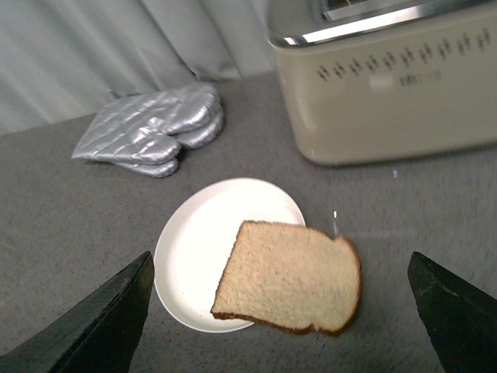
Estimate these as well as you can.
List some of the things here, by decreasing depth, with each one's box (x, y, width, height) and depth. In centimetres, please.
1. gray curtain: [0, 0, 274, 134]; 56.7 cm
2. silver oven mitt: [72, 83, 151, 94]; 48.9 cm
3. white plate: [154, 179, 150, 154]; 37.5 cm
4. bread slice: [210, 221, 151, 114]; 29.1 cm
5. beige bread machine: [269, 0, 228, 165]; 27.0 cm

